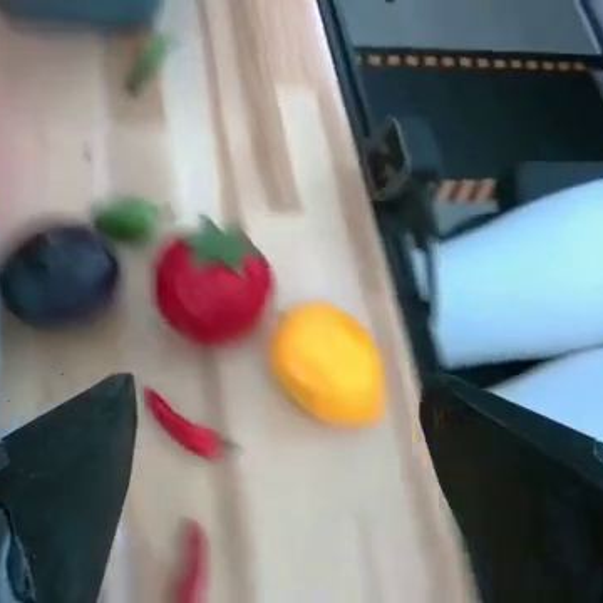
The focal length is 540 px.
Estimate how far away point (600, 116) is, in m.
1.73
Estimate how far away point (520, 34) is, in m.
1.80
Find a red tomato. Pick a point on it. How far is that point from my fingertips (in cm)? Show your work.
Where the fingertips would meet: pixel (280, 402), depth ≈ 11.0 cm
Red tomato: pixel (211, 270), depth ≈ 28.2 cm
Forward = object depth − fingertip depth = 28.2 − 11.0 = 17.2 cm
Right of the fingertips ≈ -1.9 cm
Down from the fingertips ≈ -3.8 cm
Total distance = √(forward² + right² + down²) = √(17.2² + (-1.9)² + (-3.8)²) = 17.7 cm
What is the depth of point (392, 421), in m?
0.34
